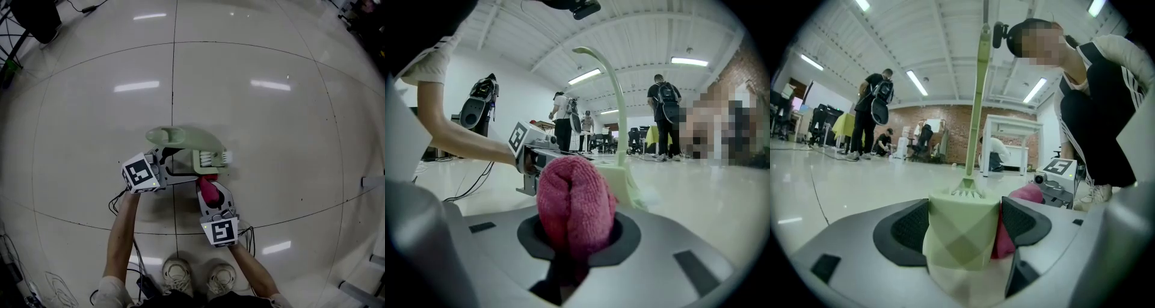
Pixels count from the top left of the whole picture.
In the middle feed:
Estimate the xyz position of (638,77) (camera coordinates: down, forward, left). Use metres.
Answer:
(-2.559, 2.149, -1.932)

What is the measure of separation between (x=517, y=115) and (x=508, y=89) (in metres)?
0.787

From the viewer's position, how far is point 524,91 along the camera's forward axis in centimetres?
210.4

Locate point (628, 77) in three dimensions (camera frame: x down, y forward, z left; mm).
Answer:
(-2605, 2298, -1622)

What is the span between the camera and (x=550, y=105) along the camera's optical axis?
289.8 centimetres

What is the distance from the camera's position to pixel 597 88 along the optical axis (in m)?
3.335

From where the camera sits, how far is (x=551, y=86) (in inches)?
110.61

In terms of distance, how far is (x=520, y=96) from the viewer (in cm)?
205.8

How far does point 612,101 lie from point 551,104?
3154 mm

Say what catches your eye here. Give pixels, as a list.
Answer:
- rolled pink cloth (574, 207)
- curved green brush (621, 121)

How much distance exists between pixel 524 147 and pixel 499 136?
253.3 cm

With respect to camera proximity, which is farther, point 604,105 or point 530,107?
point 604,105

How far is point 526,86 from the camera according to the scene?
2.113 meters

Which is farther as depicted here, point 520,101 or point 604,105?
point 604,105

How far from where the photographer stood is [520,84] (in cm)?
197.1

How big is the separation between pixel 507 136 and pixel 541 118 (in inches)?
47.33

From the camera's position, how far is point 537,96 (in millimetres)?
2473
